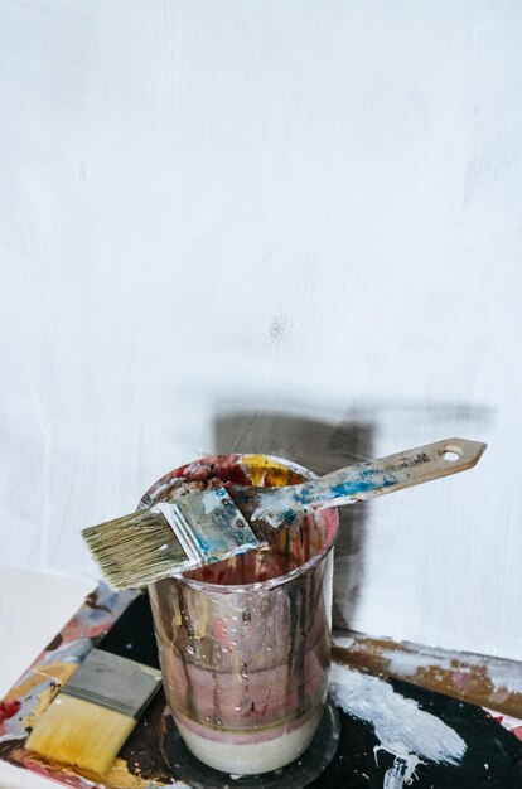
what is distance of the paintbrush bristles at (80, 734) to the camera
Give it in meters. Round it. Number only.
0.75

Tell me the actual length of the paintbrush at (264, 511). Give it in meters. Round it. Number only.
0.21

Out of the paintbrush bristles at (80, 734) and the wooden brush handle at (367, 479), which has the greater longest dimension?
wooden brush handle

